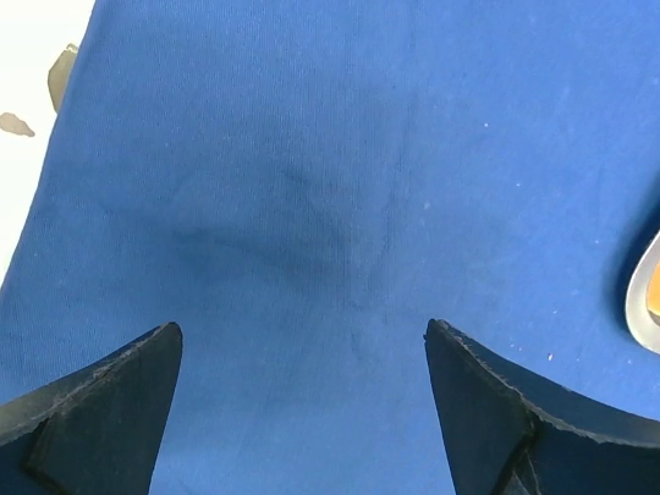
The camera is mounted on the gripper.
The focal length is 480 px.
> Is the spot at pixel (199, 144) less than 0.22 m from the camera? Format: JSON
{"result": true}
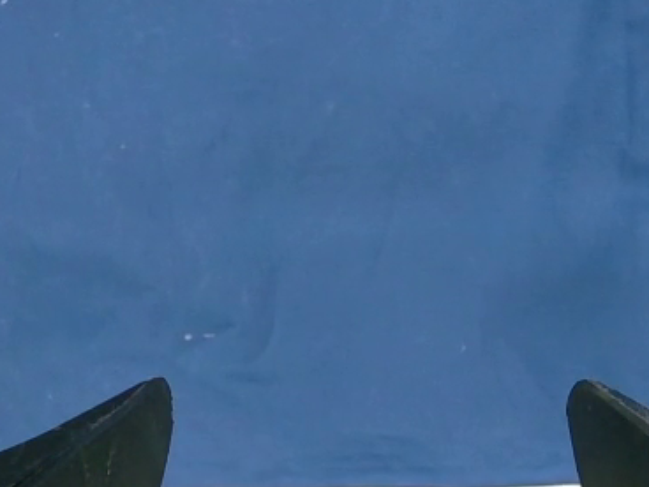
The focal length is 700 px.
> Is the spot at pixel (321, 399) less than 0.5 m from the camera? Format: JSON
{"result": true}
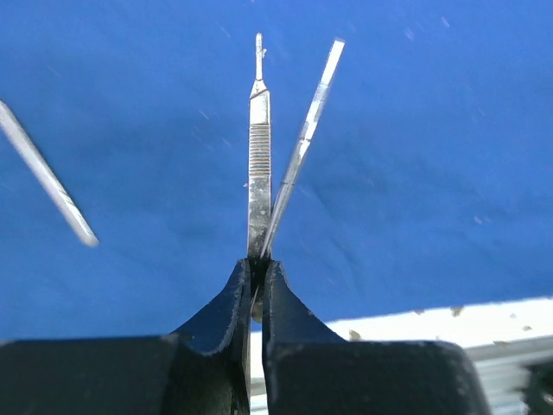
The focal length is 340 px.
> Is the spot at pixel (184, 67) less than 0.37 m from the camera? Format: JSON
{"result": true}
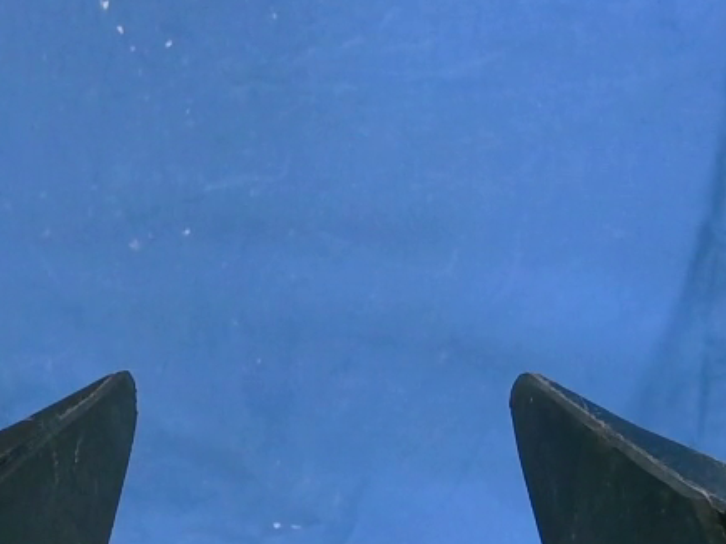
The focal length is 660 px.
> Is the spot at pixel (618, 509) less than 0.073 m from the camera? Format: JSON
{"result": false}
